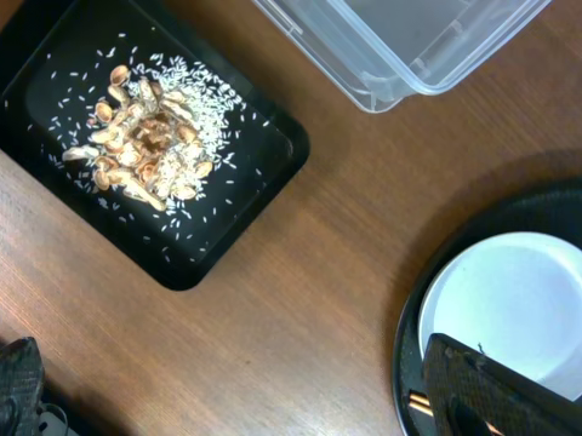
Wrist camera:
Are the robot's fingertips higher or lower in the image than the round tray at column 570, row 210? lower
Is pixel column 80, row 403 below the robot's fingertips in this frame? yes
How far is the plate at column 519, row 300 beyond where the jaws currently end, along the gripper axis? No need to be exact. 0.24 m
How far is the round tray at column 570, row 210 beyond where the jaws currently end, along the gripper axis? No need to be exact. 0.27 m
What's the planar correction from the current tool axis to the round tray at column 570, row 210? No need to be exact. 0.32 m right / 0.09 m down
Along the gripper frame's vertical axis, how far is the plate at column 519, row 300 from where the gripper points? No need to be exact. 0.17 m down
